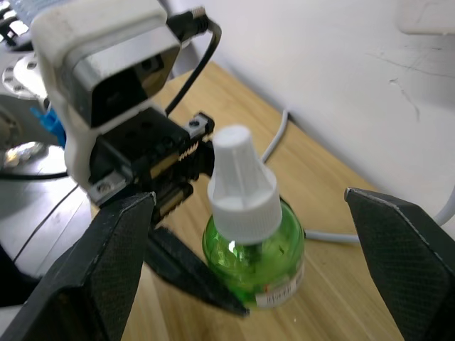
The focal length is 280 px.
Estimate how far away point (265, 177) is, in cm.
10.9
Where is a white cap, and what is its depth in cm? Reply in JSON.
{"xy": [242, 190], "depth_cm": 10.7}
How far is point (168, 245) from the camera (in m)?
0.124
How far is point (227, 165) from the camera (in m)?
0.103
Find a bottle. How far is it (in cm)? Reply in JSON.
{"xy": [253, 238], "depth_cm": 11.7}
